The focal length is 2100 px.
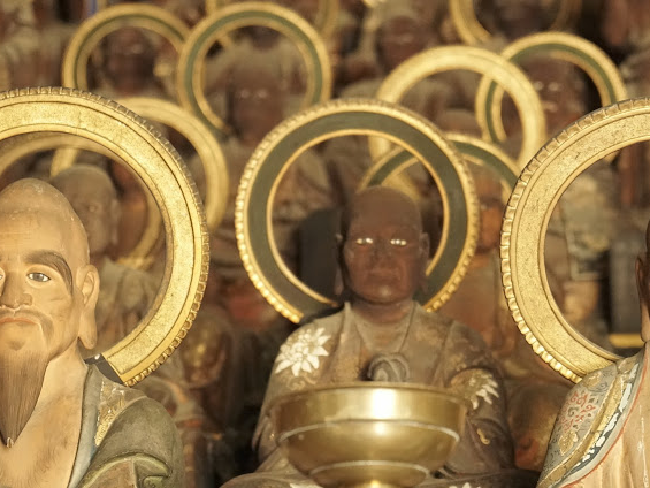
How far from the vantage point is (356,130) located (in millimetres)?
8522

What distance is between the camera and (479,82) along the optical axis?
35.7 feet

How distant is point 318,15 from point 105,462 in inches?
194

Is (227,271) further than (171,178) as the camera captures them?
Yes

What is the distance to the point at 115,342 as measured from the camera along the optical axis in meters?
7.70

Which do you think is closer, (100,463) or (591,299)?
(100,463)

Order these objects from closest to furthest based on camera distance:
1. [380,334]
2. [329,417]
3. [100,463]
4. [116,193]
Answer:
[329,417], [100,463], [380,334], [116,193]

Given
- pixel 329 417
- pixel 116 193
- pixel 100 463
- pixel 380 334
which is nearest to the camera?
pixel 329 417

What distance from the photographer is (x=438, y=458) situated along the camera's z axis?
565 cm

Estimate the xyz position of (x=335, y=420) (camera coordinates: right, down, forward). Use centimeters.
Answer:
(3, 47, 557)

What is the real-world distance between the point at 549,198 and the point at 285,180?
2957 millimetres

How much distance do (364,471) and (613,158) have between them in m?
5.08

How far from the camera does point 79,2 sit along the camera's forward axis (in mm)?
11345

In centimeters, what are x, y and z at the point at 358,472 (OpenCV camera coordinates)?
(9, 60, 551)

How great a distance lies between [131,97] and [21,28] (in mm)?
694

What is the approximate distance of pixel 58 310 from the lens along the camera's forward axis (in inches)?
273

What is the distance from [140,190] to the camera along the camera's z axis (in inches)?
391

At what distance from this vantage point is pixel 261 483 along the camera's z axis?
7642 millimetres

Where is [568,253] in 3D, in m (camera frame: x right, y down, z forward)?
(1.13, 0.05, 9.77)

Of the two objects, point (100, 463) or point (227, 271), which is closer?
point (100, 463)

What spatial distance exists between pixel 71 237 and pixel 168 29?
12.7ft

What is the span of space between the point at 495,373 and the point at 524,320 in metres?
0.90

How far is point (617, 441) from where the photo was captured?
22.2 feet
